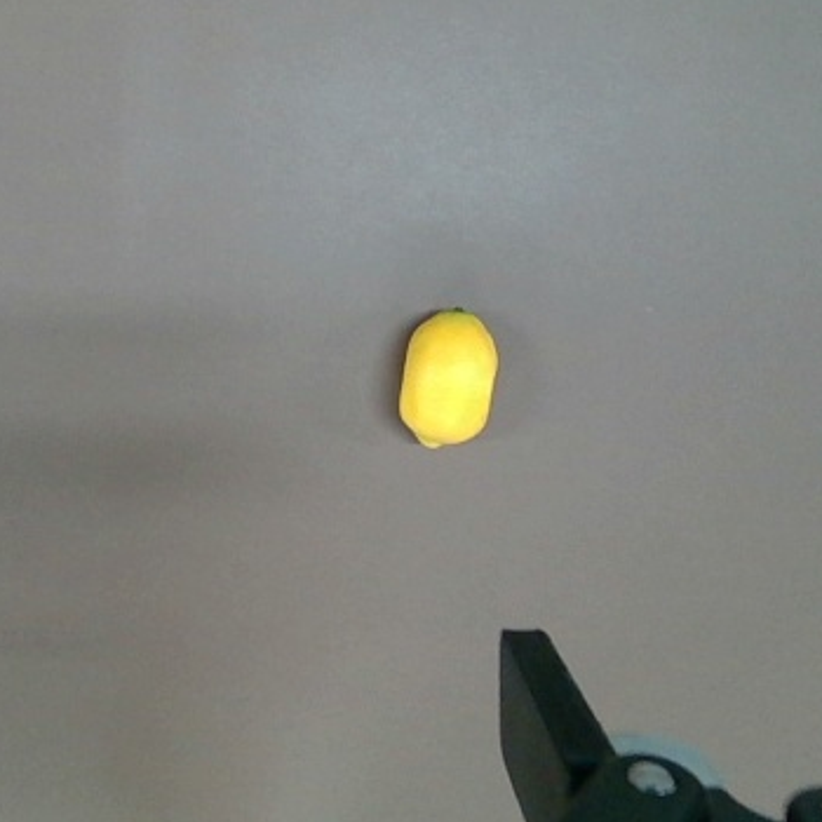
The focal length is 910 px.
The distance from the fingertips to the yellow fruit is 42.0 cm.
